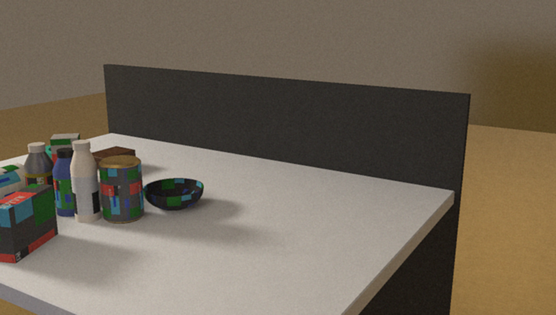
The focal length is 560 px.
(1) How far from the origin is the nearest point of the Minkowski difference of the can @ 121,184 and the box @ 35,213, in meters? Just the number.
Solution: 0.084
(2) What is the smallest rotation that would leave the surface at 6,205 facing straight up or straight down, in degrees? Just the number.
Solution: 0
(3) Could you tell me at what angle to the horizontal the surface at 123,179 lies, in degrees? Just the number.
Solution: 90
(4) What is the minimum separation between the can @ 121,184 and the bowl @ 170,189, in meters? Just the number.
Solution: 0.007
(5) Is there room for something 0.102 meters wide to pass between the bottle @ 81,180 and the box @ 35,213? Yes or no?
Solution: No.
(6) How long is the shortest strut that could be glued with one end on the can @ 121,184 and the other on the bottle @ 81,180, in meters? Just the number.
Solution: 0.004
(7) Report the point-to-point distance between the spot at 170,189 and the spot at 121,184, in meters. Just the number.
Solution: 0.166
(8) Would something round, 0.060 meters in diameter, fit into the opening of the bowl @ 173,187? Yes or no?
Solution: Yes.
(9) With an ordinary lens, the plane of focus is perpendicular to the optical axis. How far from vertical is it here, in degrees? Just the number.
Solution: 16
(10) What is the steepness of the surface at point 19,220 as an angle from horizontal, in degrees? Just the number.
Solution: 90
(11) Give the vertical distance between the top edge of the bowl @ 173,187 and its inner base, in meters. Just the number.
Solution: 0.036
